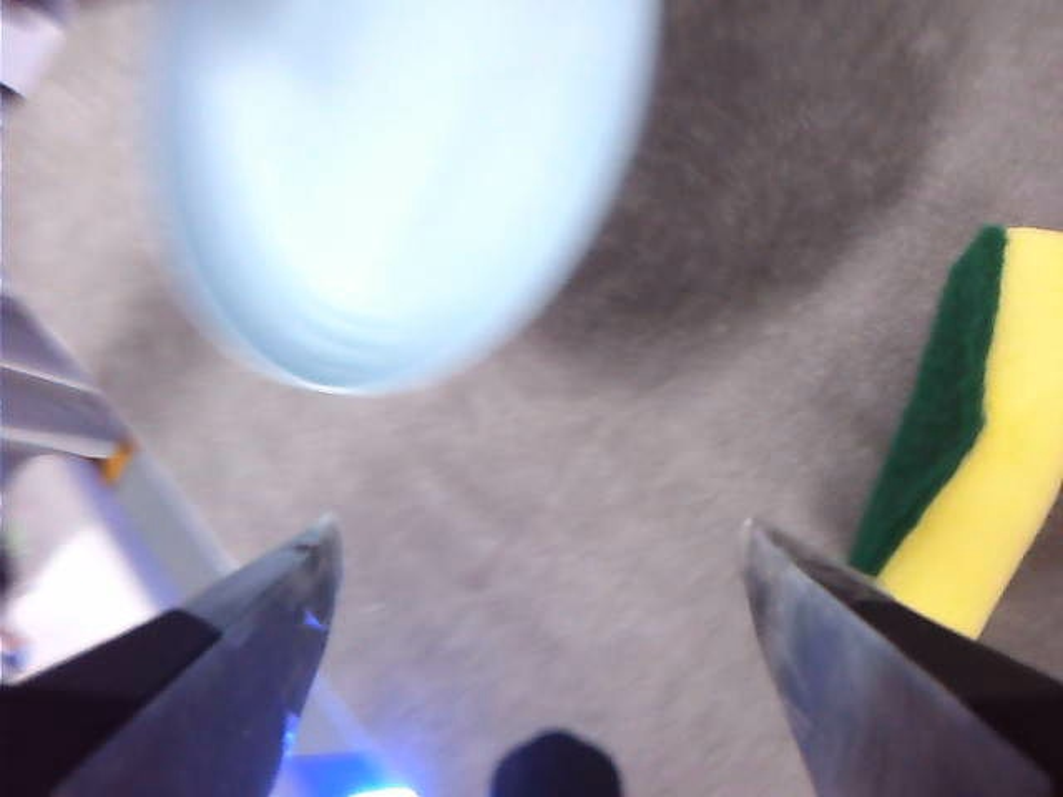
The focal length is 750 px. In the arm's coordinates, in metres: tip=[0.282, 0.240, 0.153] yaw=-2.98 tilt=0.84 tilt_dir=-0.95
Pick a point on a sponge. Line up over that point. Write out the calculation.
Sponge: at (974, 449)
Where the gripper would land: (726, 611)
Offset right in the image ≈ 0.076 m
Offset up in the image ≈ 0.030 m
Image right, in the arm's axes = (cos(yaw), sin(yaw)) = (cos(-2.98), sin(-2.98)) = (-0.987, -0.161)
Image up, in the arm's axes = (-sin(yaw), cos(yaw)) = (0.161, -0.987)
Move = offset right * image right + offset up * image up = 0.076 * (-0.987, -0.161) + 0.030 * (0.161, -0.987) = (-0.070, -0.042) m
Goal = tip + move = (0.282, 0.240) + (-0.070, -0.042) = (0.212, 0.198) m
Distance to move = sqrt((-0.070)^2 + (-0.042)^2) = 0.082 m
Lined up before moving (within 0.02 m)? 0.082 >= 0.02, so no
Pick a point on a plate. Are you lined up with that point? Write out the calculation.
Plate: at (399, 183)
Where the gripper would land: (726, 611)
Offset right in the image ≈ -0.071 m
Offset up in the image ≈ 0.124 m
Image right, in the arm's axes = (cos(yaw), sin(yaw)) = (cos(-2.98), sin(-2.98)) = (-0.987, -0.161)
Image up, in the arm's axes = (-sin(yaw), cos(yaw)) = (0.161, -0.987)
Move = offset right * image right + offset up * image up = -0.071 * (-0.987, -0.161) + 0.124 * (0.161, -0.987) = (0.090, -0.111) m
Goal = tip + move = (0.282, 0.240) + (0.090, -0.111) = (0.372, 0.129) m
Distance to move = sqrt(0.090^2 + (-0.111)^2) = 0.143 m
Lined up (within 0.02 m)? 0.143 >= 0.02, so no
